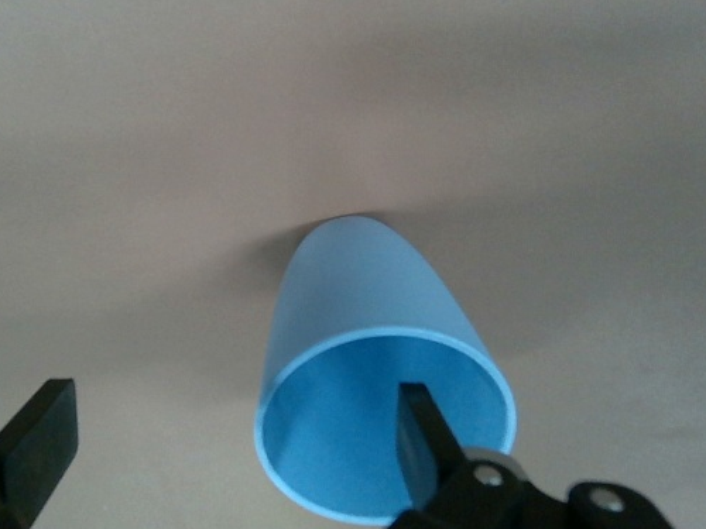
Operator: Please report the left/right offset of the matte tapered blue cup at column 366, row 322 from the gripper.
Robot: Right 3.5cm.
Operator: Find the gripper-frame vertical offset from the pointing axis to the matte tapered blue cup at column 366, row 322.
Robot: Up 2.7cm.
Operator: what is distance of the matte tapered blue cup at column 366, row 322 to the camera
Robot: 15.0cm.
